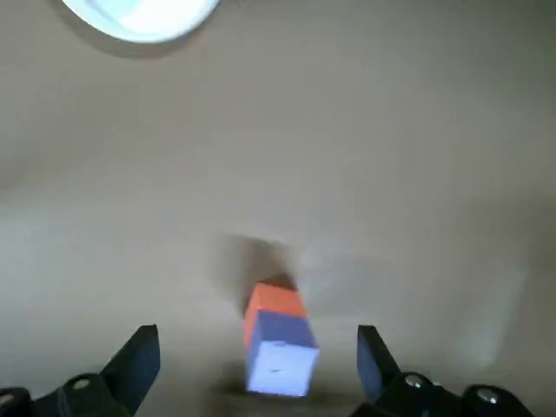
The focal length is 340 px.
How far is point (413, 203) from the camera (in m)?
0.443
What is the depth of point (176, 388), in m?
0.461
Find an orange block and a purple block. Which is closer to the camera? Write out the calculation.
Orange block: at (275, 304), depth ≈ 40.1 cm
Purple block: at (280, 362), depth ≈ 33.7 cm
Compare the depths: 33.7 < 40.1
Closer to the camera: purple block
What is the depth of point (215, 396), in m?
0.472
